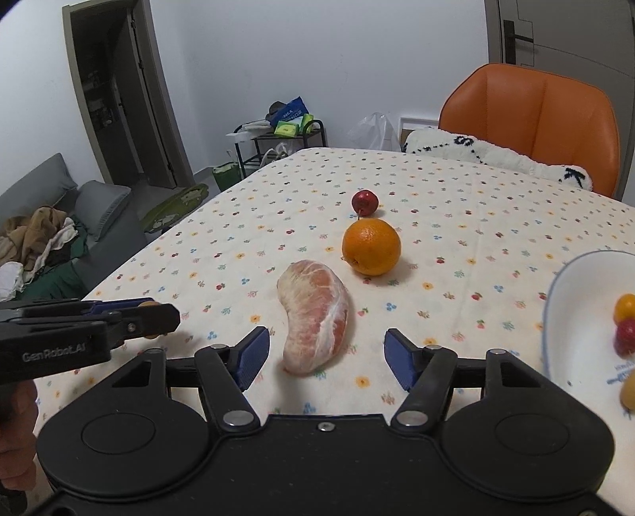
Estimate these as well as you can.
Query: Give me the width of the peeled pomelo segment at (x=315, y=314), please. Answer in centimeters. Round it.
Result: Approximately 4 cm.
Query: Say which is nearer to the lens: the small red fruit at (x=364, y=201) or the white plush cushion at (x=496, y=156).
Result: Looks like the small red fruit.
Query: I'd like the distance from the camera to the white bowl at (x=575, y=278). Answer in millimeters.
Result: About 141 mm from the camera.
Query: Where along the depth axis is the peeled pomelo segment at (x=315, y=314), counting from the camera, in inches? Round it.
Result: 7 in.
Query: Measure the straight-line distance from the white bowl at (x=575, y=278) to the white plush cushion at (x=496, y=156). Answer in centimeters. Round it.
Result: They're about 52 cm apart.
